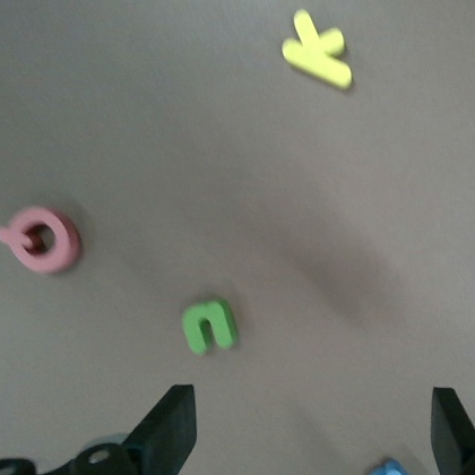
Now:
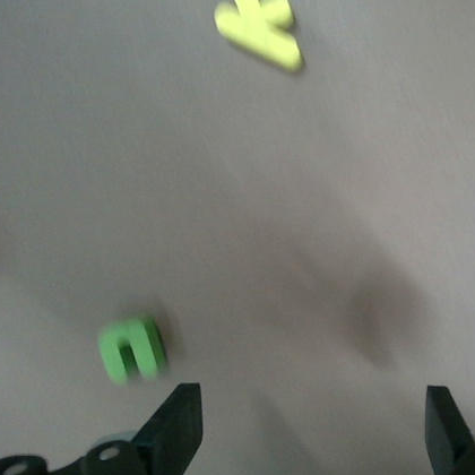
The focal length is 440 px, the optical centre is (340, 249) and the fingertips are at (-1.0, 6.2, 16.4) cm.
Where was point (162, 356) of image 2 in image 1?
[235, 332]
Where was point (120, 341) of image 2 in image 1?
[200, 319]
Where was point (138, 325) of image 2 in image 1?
[216, 306]
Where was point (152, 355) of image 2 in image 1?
[228, 330]
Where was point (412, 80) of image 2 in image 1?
[443, 95]
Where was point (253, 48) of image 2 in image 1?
[313, 72]
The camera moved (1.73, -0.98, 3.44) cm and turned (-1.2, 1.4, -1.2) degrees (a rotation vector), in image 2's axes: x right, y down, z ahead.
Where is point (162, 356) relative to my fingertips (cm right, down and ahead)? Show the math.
Same point in image 1: (235, 332)
Lens distortion: small
With the camera's turn undone = (235, 332) rotated by (1.2, -1.4, 1.2) degrees = (222, 321)
Shift in x = 222 − 162 = 60 px
Pixels from centre = 222 − 340 = -118 px
Depth = (focal length × move right − pixels from centre × move ahead) ÷ shift = (440 × 1.73 − (-118) × 3.44) ÷ 60 = (761.2 − (-405.92)) ÷ 60 = 1167.12 ÷ 60 = 19.5 cm
Right of the camera = (x − centre x) × depth ÷ focal length = (162 − 340) × 19.5 ÷ 440 = -7.9 cm
Down from the camera = (y − centre y) × depth ÷ focal length = (356 − 249) × 19.5 ÷ 440 = 4.7 cm
Offset = (right, down, depth) − fingertips = (-7.9, 4.7, 19.5) − (-1.0, 6.2, 16.4) = (-6.9, -1.5, 3.1) cm
Between the fingers? no
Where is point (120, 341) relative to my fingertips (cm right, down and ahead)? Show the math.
Same point in image 1: (200, 319)
Lens distortion: small
With the camera's turn undone = (200, 319) rotated by (1.2, -1.4, 1.2) degrees = (187, 307)
Shift in x = 187 − 120 = 67 px
Pixels from centre = 187 − 340 = -153 px
Depth = (focal length × move right − pixels from centre × move ahead) ÷ shift = (440 × 1.73 − (-153) × 3.44) ÷ 67 = (761.2 − (-526.32)) ÷ 67 = 1287.52 ÷ 67 = 19.2 cm
Right of the camera ≈ -9.7 cm
Down from the camera ≈ 4.1 cm
Offset = (right, down, depth) − fingertips = (-9.7, 4.1, 19.2) − (-1.0, 6.2, 16.4) = (-8.7, -2.1, 2.8) cm
Between the fingers? no
